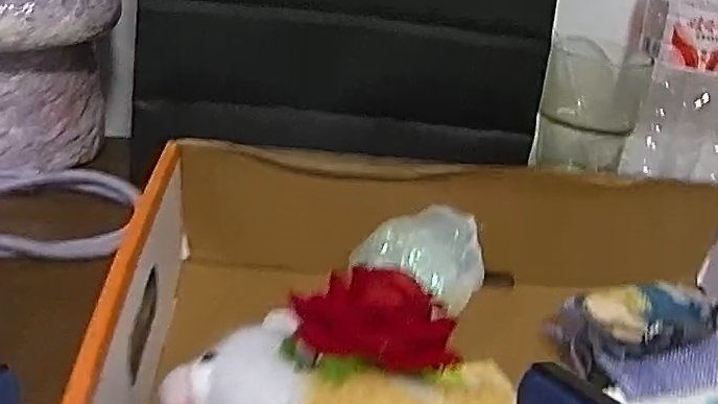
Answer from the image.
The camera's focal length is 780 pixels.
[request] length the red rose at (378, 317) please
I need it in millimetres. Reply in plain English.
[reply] Around 54 millimetres long.
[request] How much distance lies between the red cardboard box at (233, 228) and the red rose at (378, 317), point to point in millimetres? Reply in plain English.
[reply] approx 183 millimetres
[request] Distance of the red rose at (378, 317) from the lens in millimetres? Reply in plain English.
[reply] Close to 247 millimetres.
